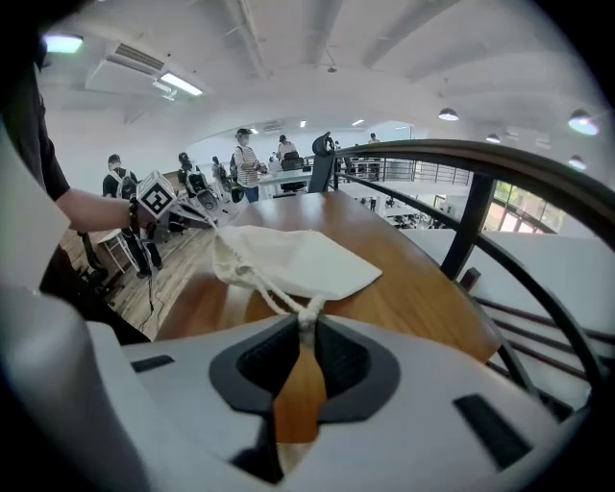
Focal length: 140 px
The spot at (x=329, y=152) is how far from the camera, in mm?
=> Somewhere near 938 millimetres.
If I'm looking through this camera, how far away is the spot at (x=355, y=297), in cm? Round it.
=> The depth is 24 centimetres.
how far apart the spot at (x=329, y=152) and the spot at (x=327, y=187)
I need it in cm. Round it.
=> It's about 26 centimetres.
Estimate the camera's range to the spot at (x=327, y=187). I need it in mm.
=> 1025 millimetres from the camera.
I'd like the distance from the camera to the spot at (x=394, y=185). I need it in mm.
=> Approximately 4197 millimetres.
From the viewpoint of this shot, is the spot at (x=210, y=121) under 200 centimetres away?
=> no
